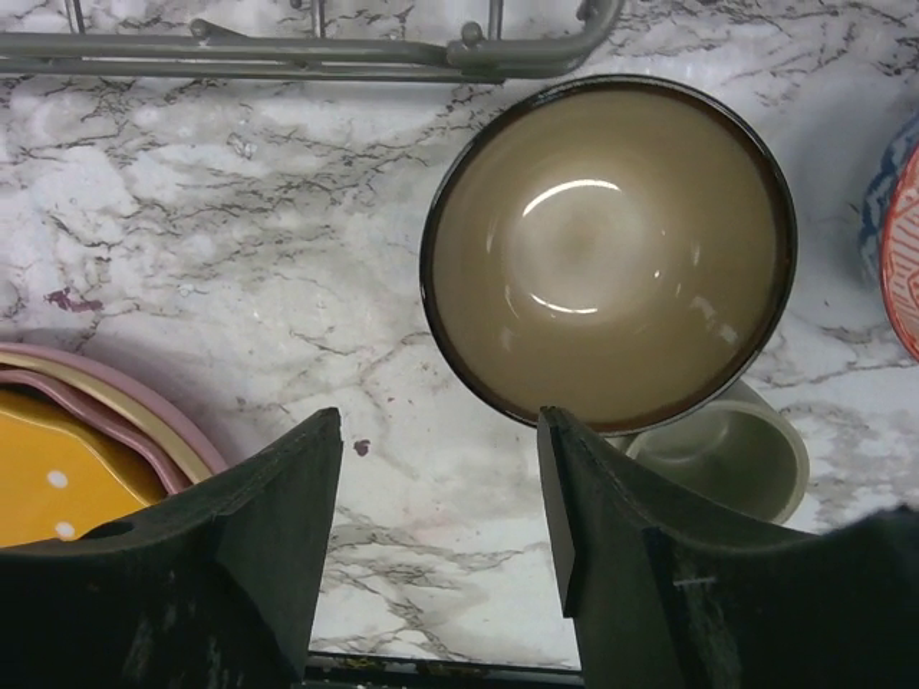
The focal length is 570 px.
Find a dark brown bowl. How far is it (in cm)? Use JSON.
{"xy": [610, 240], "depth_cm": 21.6}
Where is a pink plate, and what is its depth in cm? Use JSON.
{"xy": [106, 373], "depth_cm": 23.5}
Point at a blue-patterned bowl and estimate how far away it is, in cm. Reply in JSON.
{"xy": [898, 154], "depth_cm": 16.6}
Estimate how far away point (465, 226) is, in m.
0.184
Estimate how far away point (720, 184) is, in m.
0.171
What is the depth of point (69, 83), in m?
0.218
